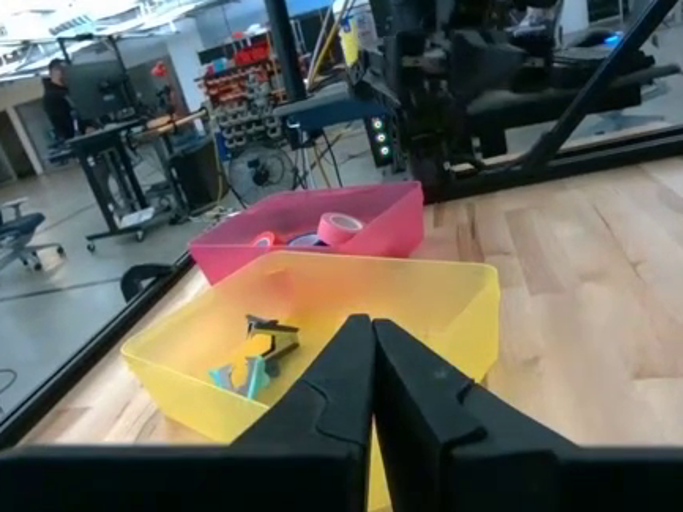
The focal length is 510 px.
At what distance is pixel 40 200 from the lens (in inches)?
196.36

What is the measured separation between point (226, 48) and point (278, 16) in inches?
151.21

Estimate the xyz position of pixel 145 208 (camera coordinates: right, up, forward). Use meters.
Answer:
(-1.771, 0.428, 4.544)

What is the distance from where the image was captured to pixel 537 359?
0.368 meters

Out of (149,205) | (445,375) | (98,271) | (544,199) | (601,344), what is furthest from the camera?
(149,205)

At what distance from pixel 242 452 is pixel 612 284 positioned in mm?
459

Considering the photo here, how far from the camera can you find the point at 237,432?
13.36 inches

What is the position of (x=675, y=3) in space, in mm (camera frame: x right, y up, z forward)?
(395, 299, 608)

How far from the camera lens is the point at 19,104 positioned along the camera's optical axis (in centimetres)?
478.9

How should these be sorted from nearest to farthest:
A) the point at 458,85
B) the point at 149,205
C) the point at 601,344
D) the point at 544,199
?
the point at 601,344, the point at 458,85, the point at 544,199, the point at 149,205

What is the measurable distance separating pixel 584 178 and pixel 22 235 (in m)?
4.880

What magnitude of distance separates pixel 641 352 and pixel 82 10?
529.4 cm

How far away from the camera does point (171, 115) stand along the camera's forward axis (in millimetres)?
4398

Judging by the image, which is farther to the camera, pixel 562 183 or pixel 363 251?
pixel 562 183

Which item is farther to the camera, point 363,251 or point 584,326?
point 363,251

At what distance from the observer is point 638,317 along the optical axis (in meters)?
0.384

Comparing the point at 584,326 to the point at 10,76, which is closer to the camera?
the point at 584,326

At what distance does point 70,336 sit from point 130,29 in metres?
2.984

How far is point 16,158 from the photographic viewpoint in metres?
4.906

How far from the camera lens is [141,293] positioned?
26.19 inches

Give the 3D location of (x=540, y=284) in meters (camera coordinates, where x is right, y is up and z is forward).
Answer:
(0.177, -0.025, 0.462)

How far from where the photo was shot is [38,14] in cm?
445.6

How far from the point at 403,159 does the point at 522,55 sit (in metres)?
0.352
